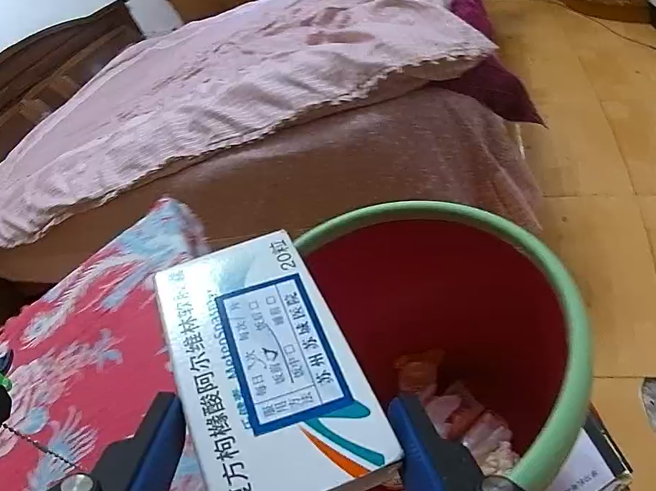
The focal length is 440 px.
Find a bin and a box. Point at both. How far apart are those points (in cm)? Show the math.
Bin: at (412, 275), depth: about 34.0 cm
Box: at (289, 427), depth: about 10.7 cm
Difference in the image plane: about 11.0 cm
Depth difference = 34.0 - 10.7 = 23.3 cm
Distance = sqrt(difference in the image plane^2 + depth difference^2) = sqrt(11.0^2 + 23.3^2) = 25.8 cm
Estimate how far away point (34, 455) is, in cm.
28.6
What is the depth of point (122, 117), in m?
1.338
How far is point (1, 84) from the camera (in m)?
1.850
